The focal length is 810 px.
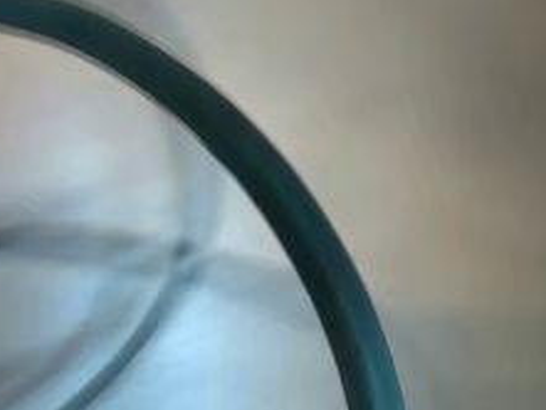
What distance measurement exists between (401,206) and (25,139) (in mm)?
206

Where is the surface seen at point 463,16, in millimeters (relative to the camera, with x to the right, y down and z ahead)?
(106, -105, 433)

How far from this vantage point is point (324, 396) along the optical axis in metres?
0.379

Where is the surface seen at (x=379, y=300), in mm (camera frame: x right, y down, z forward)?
(55, 48, 402)

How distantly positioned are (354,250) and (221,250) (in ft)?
0.280

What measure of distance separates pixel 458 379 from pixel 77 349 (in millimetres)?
261

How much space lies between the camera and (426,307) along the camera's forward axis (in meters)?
0.435

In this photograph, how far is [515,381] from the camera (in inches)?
20.61

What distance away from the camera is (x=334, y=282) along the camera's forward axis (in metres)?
0.081

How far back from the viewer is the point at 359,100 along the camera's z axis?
1.233ft

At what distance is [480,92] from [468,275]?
108mm

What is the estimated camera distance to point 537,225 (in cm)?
52.6

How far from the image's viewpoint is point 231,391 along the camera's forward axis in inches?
13.22

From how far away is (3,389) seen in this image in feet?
0.867

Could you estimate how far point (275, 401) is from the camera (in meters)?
0.355

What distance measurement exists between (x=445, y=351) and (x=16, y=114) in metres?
0.289

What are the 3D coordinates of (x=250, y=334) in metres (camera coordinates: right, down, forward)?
(-0.008, 0.054, 0.341)

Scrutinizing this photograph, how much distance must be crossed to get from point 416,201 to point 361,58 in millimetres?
87
